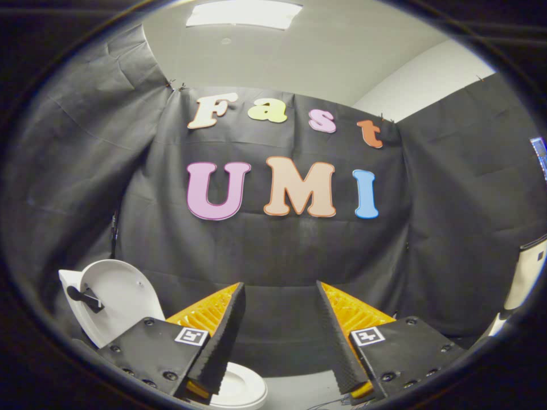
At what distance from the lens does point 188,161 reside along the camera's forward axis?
0.837m

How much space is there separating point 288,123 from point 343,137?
1.091 feet

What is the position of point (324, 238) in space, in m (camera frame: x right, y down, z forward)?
(0.228, 0.171, 0.804)

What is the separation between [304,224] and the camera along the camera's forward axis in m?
0.808

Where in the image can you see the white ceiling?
[315,57]

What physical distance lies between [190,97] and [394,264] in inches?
66.49

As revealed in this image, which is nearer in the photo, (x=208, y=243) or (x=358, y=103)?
(x=208, y=243)

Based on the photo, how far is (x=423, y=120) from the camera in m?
0.922

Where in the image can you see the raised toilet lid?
(116,296)

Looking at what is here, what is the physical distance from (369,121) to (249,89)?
850 millimetres

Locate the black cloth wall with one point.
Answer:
(281, 250)

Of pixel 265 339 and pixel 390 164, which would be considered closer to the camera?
pixel 265 339

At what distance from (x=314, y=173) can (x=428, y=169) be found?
83.1 centimetres

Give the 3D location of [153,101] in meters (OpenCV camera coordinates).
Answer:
(-0.747, -0.732, 0.784)

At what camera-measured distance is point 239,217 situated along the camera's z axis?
789mm

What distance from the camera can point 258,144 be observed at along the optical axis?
864 millimetres

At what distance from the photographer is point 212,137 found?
86.4 cm

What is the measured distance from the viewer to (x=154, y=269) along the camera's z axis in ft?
2.172

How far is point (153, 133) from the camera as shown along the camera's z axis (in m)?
0.827

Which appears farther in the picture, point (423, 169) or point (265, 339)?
point (423, 169)

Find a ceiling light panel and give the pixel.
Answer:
[244,12]
